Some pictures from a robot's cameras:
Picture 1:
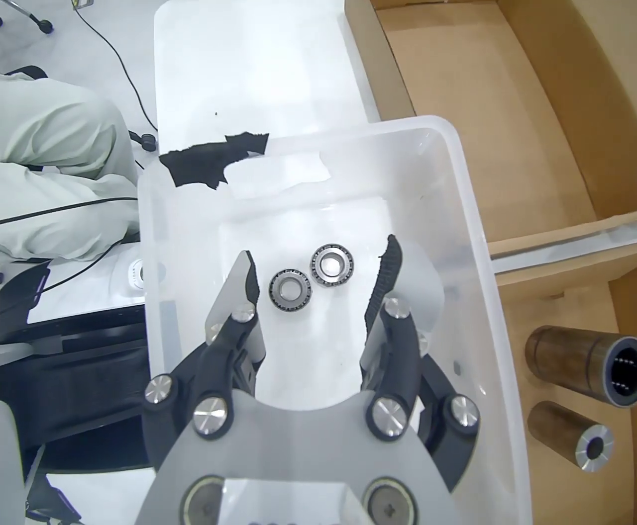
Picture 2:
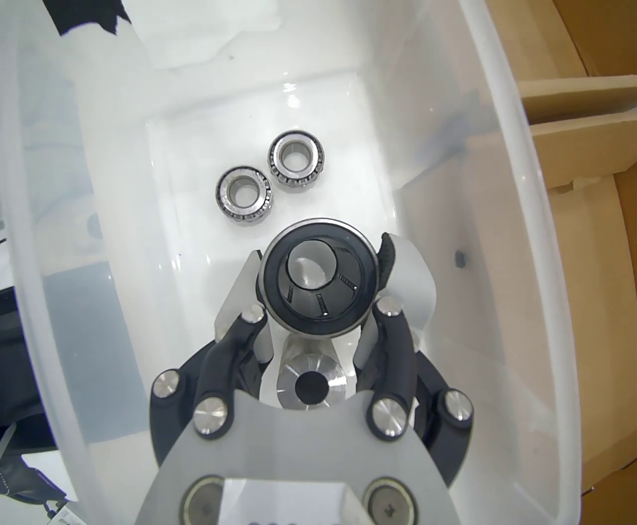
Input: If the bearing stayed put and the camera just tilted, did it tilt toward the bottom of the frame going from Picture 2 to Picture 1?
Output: no
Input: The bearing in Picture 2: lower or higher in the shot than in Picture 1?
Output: higher
